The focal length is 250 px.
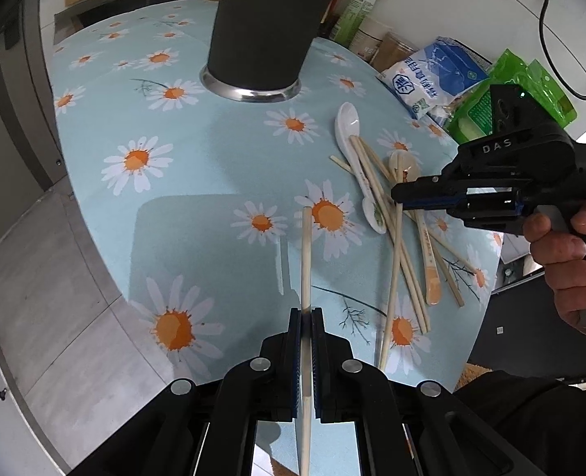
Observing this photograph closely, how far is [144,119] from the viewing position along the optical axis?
0.19 metres

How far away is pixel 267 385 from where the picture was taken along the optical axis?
72 mm

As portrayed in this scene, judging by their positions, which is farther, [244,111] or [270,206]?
[244,111]

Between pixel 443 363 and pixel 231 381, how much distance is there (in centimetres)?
18.4

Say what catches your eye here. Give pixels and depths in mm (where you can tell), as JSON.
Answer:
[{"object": "black cup", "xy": [261, 28]}, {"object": "desk", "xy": [113, 114], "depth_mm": 181}]

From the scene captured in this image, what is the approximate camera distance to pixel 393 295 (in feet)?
0.57

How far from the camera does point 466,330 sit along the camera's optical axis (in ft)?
0.61

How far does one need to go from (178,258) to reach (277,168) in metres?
0.10

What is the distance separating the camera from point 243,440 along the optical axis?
4.6 centimetres

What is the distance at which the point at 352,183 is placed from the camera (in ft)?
0.71

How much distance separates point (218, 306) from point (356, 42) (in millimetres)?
475

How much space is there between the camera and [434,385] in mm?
60

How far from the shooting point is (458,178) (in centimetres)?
14.8

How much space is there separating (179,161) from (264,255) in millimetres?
101

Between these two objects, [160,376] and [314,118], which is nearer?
[314,118]

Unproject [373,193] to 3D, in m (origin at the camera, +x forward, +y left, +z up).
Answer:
(0.217, -0.071, 0.040)

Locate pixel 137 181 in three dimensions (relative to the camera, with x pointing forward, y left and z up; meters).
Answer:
(0.161, 0.116, 0.043)
